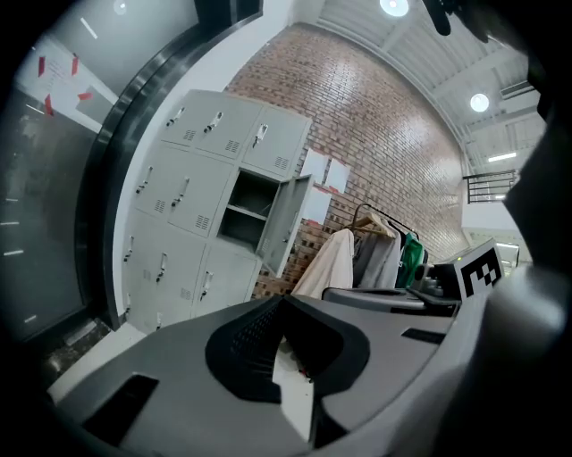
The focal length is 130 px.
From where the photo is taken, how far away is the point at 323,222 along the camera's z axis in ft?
3.99

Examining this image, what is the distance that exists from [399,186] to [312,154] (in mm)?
1247

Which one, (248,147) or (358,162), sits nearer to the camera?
(248,147)

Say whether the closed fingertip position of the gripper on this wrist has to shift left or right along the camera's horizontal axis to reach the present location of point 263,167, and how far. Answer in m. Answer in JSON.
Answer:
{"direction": "left", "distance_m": 0.123}

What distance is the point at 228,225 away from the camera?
3.335 feet

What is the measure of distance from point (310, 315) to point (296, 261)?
3.779 ft

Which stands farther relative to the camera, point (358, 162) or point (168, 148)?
point (358, 162)

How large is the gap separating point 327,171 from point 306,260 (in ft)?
2.82

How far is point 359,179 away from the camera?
4.176 feet

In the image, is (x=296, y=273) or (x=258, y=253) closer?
(x=258, y=253)

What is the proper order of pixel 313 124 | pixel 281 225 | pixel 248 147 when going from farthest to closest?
pixel 313 124 > pixel 248 147 > pixel 281 225

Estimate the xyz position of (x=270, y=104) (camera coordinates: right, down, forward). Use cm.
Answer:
(-8.9, -76.4, 67.9)

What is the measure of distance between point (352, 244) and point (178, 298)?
1233 millimetres

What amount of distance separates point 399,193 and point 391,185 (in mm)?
184

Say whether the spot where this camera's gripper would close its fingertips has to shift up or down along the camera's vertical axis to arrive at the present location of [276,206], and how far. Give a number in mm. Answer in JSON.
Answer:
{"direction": "up", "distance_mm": 149}

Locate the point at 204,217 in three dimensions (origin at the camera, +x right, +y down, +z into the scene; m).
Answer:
(-0.421, -0.043, 0.646)

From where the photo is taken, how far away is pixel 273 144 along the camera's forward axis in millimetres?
695

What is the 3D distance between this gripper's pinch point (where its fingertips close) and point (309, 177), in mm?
470

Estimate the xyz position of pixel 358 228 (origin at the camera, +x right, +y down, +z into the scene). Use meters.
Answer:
(0.680, 0.031, 1.141)

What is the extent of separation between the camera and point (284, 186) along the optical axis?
664 millimetres

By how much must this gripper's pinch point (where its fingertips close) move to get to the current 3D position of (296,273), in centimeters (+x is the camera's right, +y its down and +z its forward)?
(10.0, 38.9, 108.2)

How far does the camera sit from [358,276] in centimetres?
100.6

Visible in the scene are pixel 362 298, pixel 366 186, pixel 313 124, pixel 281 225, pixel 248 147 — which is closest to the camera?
pixel 362 298

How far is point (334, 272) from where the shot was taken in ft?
2.81

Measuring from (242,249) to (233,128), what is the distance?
698 millimetres

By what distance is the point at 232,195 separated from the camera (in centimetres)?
76.7

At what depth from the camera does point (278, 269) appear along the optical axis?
49.1cm
